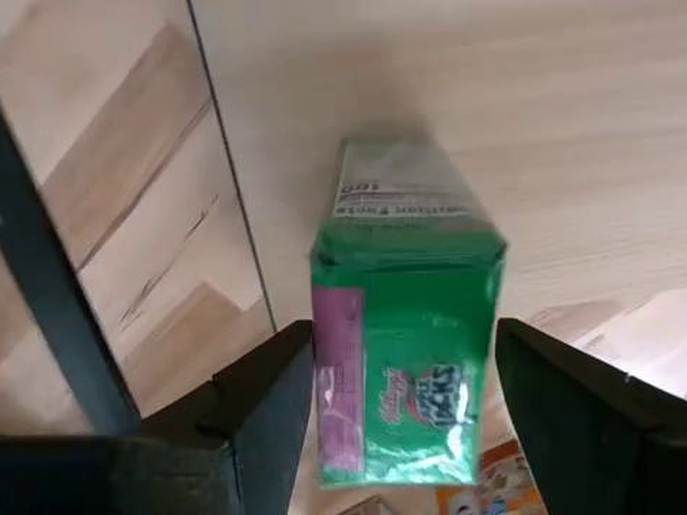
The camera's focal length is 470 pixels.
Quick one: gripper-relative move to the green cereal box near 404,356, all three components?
Left by 0.002 m; down by 0.001 m; back by 0.007 m.
